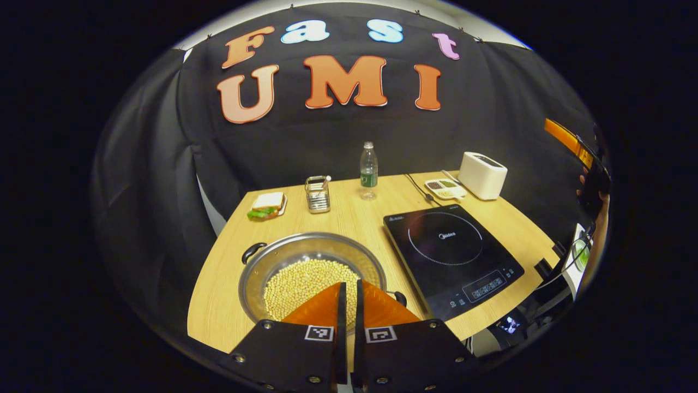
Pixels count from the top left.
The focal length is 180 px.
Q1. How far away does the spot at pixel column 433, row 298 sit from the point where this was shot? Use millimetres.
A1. Approximately 224 millimetres.

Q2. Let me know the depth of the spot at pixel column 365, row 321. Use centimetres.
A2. 8 centimetres.

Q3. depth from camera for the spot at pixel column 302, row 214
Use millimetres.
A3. About 558 millimetres.

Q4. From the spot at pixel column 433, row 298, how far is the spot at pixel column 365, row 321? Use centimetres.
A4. 23 centimetres or so.

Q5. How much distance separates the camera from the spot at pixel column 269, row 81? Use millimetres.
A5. It's roughly 489 millimetres from the lens.

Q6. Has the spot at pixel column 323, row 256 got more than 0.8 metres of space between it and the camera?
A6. no

